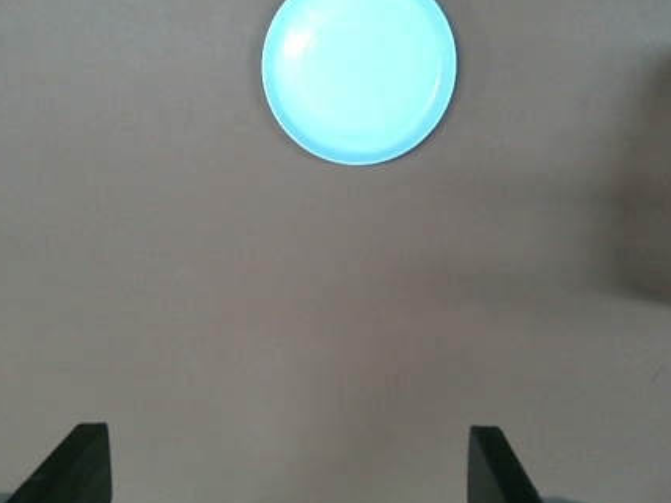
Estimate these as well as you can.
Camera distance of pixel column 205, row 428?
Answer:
~70.4 cm
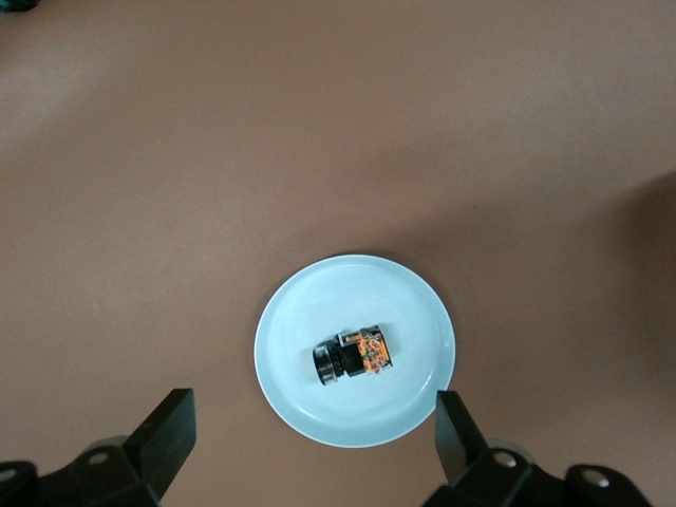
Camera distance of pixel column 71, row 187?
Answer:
~37.2 cm
